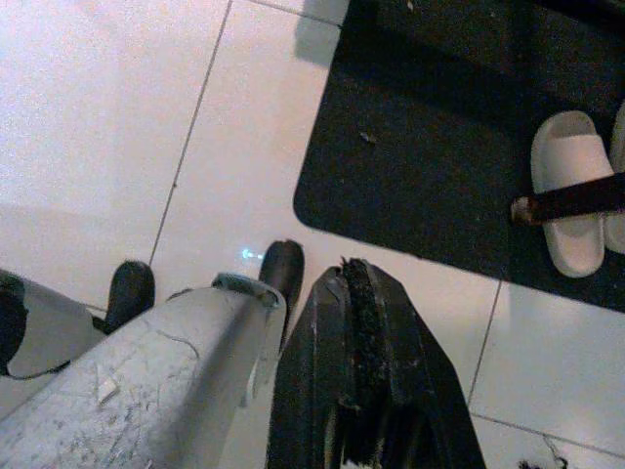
Locate the tiled floor with one point. (Use skip if it's out of view.)
=> (108, 98)
